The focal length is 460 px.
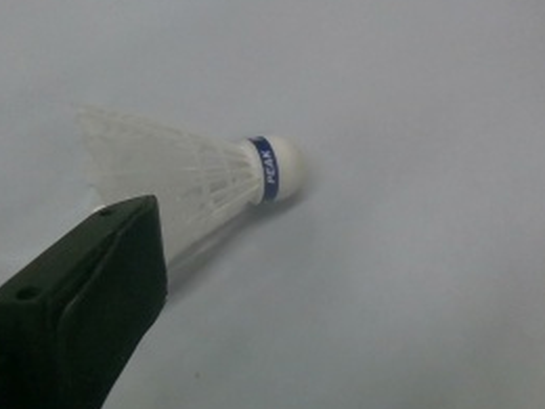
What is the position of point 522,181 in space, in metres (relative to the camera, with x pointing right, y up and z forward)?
(0.116, 0.011, 0.199)

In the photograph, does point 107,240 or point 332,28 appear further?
point 332,28

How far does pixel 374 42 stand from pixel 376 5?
26 mm

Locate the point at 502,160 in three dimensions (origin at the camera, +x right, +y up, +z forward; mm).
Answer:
(107, 21, 203)

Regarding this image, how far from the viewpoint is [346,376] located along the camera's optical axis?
165 mm

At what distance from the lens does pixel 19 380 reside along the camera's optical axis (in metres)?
0.07

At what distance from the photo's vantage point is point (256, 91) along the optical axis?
207 mm

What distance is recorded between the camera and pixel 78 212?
181 millimetres

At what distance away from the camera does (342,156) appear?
0.20 metres

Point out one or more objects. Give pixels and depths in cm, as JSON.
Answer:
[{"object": "loose shuttlecock", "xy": [198, 175], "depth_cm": 15.5}]

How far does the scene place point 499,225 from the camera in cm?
19.1

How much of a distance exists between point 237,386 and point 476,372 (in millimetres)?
90

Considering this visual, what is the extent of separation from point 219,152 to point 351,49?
101 millimetres

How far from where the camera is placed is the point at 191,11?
22.0cm

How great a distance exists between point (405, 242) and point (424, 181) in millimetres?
30

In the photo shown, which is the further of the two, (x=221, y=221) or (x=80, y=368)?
(x=221, y=221)

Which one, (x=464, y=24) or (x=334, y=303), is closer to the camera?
(x=334, y=303)

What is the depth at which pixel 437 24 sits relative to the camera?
0.23 meters
